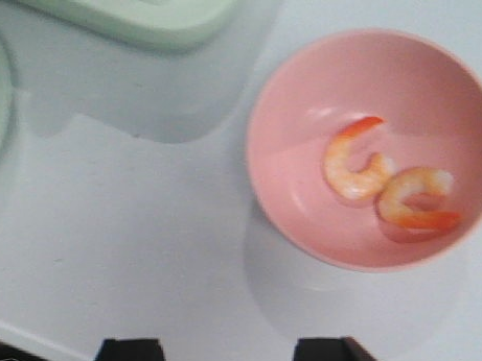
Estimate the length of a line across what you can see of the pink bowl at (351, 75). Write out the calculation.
Physical size ≈ 13.1 cm
Edge pixels: (320, 41), (428, 258)
Size in pixels = √((428 − 320)² + (258 − 41)²) = 242 px
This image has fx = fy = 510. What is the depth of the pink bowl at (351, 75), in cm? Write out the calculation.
Distance from the camera = focal length × physical size ÷ size in pixels = 510 × 13.1 ÷ 242 = 27.6 cm
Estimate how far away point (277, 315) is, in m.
0.315
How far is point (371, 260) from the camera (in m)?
0.275
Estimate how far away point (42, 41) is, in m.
0.349
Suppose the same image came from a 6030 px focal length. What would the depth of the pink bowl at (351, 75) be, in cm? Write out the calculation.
Distance from the camera = focal length × physical size ÷ size in pixels = 6030 × 13.1 ÷ 242 = 326.4 cm
